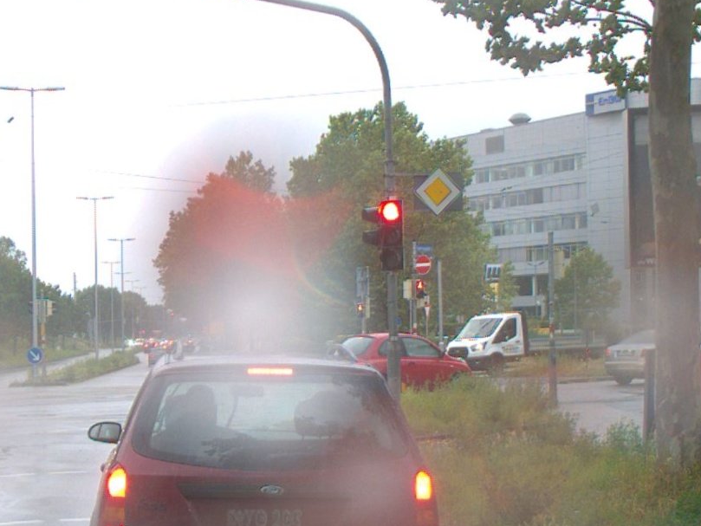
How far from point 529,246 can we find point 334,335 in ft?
5.31

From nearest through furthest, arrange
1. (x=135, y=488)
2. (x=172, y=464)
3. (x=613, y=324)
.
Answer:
(x=172, y=464) → (x=135, y=488) → (x=613, y=324)

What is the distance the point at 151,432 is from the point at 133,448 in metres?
0.10

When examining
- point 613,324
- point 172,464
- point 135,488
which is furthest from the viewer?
point 613,324

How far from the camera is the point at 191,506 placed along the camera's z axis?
19.6 feet

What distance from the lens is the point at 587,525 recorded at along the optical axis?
9052 mm

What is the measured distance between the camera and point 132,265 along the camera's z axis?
6.05 metres

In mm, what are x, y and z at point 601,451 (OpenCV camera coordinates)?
(2377, 1710, 13505)

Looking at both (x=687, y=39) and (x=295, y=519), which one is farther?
(x=687, y=39)

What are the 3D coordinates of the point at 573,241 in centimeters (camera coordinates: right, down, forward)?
(112, -10, 726)

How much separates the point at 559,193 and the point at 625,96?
563mm

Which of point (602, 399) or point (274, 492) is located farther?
point (602, 399)

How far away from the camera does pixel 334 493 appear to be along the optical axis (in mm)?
6078

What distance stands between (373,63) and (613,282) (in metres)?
10.0

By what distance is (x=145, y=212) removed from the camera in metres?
6.12

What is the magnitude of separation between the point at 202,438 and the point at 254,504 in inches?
14.2

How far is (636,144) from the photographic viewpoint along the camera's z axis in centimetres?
733

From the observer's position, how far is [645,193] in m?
7.26

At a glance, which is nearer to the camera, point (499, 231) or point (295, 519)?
point (295, 519)

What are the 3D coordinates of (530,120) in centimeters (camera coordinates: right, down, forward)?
(92, -69, 741)

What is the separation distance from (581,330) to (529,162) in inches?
34.1

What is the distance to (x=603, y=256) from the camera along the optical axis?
7229mm

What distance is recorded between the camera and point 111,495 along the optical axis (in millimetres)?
5978
